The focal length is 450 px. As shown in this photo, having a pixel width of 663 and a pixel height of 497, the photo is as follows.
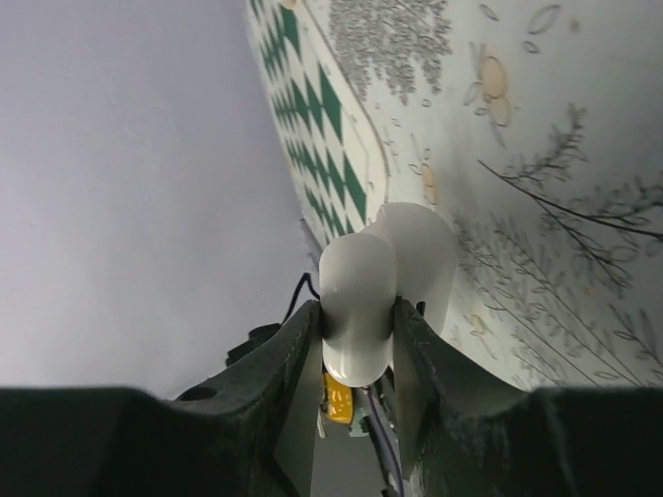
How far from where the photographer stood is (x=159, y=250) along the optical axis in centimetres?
79.4

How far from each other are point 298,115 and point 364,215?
0.16m

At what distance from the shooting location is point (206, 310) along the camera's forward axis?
86.6cm

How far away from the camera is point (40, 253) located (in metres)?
0.75

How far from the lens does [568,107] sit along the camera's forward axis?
0.08 m

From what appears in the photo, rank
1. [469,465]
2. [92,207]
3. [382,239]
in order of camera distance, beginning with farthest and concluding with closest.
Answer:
[92,207]
[382,239]
[469,465]

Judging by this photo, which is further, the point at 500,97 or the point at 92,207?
the point at 92,207

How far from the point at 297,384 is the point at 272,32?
35.9 centimetres

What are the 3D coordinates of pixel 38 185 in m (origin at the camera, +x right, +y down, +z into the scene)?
(-0.443, -0.095, 0.705)

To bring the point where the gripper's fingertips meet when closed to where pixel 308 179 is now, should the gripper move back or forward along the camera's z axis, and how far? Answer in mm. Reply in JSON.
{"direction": "forward", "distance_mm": 345}

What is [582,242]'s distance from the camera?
9.2cm

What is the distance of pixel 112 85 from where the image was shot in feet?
2.20

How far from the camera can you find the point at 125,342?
851mm

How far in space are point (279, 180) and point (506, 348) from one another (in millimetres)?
681

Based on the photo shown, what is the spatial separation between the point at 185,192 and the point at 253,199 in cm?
11.1

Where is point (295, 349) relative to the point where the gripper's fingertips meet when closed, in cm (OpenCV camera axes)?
(-1.6, 0.2, -5.0)

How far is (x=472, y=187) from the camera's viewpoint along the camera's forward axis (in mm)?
132

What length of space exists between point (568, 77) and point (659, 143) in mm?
22

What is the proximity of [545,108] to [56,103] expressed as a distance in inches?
29.26

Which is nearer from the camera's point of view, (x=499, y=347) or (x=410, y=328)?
(x=410, y=328)

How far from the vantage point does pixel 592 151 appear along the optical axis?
80 millimetres

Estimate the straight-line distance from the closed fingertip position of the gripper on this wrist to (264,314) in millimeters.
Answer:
774

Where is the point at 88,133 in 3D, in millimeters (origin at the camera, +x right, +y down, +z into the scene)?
(-361, -172, 689)

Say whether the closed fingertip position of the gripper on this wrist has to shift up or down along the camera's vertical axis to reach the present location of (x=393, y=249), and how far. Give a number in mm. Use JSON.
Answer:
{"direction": "up", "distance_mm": 20}

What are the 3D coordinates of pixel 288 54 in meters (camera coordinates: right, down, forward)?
(-0.032, -0.146, 0.341)

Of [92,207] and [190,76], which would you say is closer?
[190,76]

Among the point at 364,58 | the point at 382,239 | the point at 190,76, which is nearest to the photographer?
the point at 382,239
